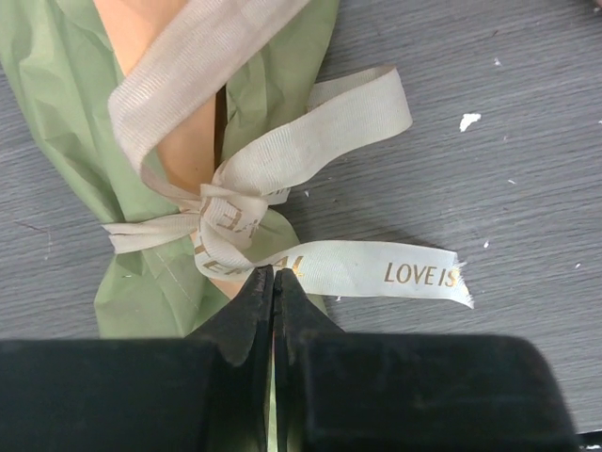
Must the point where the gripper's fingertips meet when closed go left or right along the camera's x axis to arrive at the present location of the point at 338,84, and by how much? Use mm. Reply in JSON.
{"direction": "right", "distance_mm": 28}

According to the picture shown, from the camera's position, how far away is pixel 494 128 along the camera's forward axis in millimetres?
196

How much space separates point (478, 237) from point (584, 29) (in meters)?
0.10

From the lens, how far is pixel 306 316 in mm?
95

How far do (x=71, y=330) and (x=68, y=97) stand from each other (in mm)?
132

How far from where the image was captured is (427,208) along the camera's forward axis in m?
0.20

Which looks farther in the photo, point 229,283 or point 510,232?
point 510,232

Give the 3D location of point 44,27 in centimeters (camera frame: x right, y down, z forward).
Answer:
(-9.9, -7.7, 15.1)

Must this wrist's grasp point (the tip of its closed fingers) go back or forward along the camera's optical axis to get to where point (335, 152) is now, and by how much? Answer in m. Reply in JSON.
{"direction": "forward", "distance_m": 0.022}

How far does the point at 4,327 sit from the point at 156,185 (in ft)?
0.54

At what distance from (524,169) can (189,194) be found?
15.9 centimetres

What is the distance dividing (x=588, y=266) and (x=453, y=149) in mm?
96

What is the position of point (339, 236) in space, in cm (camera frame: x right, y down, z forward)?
(1.9, 0.6, 20.8)

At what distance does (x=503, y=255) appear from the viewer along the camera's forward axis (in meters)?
0.21

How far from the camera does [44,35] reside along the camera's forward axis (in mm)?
152

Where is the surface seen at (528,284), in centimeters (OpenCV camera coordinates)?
(11.8, 3.1, 21.8)

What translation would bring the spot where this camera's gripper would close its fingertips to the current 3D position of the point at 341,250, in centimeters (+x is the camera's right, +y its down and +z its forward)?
(2.9, -0.8, 3.8)

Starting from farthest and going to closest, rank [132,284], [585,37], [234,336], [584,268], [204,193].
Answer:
[584,268] → [585,37] → [132,284] → [204,193] → [234,336]

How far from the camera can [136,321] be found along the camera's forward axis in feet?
0.55

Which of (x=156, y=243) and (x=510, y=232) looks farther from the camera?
(x=510, y=232)

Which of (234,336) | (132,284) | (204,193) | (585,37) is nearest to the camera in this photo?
(234,336)

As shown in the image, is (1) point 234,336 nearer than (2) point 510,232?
Yes

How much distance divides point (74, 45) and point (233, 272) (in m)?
0.10

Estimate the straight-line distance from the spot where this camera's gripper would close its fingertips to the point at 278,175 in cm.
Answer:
3.8

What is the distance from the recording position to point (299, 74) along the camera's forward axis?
0.16m

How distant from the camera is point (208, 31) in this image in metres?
0.12

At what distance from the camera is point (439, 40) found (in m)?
0.18
